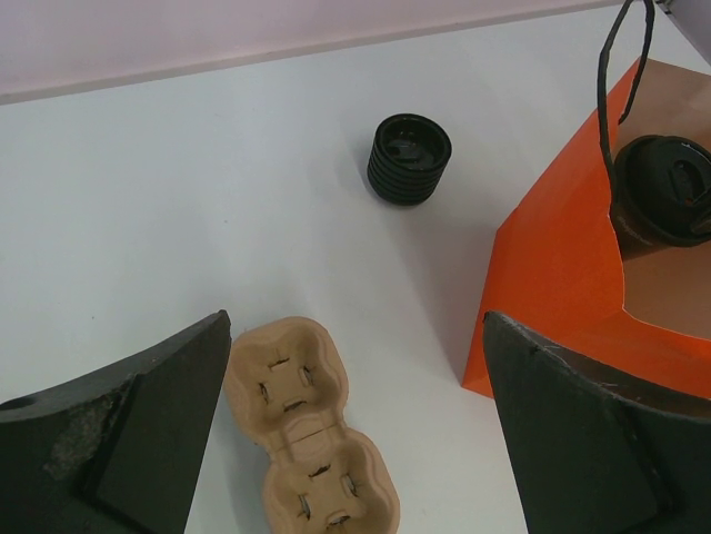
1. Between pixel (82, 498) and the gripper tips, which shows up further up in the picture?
The gripper tips
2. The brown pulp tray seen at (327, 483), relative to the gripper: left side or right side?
Left
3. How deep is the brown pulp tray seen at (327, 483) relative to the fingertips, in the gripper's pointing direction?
Approximately 1.9 centimetres
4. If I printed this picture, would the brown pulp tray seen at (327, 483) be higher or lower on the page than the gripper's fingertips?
Lower
